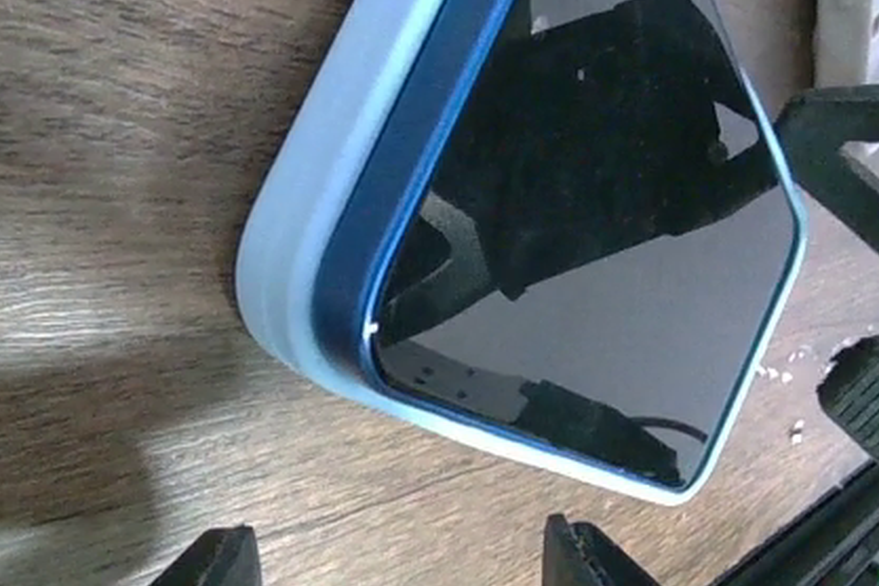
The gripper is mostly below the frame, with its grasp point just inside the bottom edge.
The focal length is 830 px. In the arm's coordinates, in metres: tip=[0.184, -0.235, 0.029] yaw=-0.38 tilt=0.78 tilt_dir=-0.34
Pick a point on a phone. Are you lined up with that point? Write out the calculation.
Phone: pixel (559, 245)
Going straight down, the gripper lands at: (277, 484)
Offset right in the image ≈ 0.033 m
Offset up in the image ≈ 0.030 m
Image right, in the arm's axes = (cos(yaw), sin(yaw)) = (cos(-0.38), sin(-0.38)) = (0.929, -0.371)
Image up, in the arm's axes = (-sin(yaw), cos(yaw)) = (0.371, 0.929)
Move = offset right × image right + offset up × image up = 0.033 × (0.929, -0.371) + 0.030 × (0.371, 0.929) = (0.042, 0.016) m
Goal = tip + move = (0.184, -0.235) + (0.042, 0.016) = (0.226, -0.219) m
Length of the move = √(0.042² + 0.016²) = 0.045 m
Lined up (within 0.02 m)? 0.045 ≥ 0.02, so no
